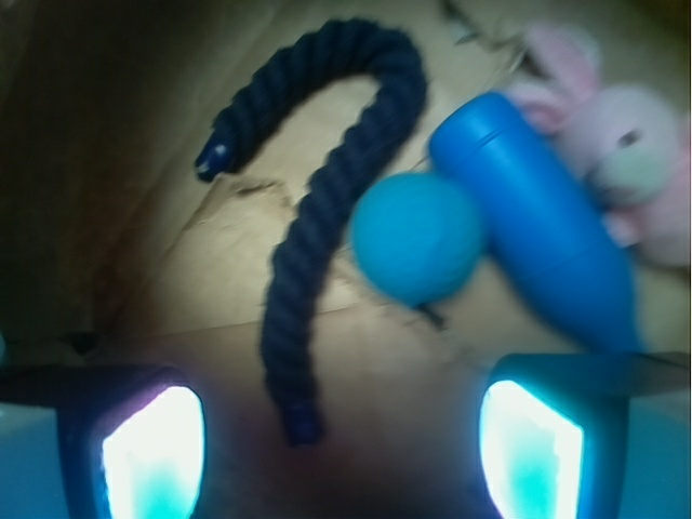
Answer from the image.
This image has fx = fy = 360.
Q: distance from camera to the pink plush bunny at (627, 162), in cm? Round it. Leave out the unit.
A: 10
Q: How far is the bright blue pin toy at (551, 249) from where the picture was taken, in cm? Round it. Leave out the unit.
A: 10
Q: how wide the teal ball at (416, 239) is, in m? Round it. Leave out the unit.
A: 0.04
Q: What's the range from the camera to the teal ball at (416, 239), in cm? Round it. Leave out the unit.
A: 10
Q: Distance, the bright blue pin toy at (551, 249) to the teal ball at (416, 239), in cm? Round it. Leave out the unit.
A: 4
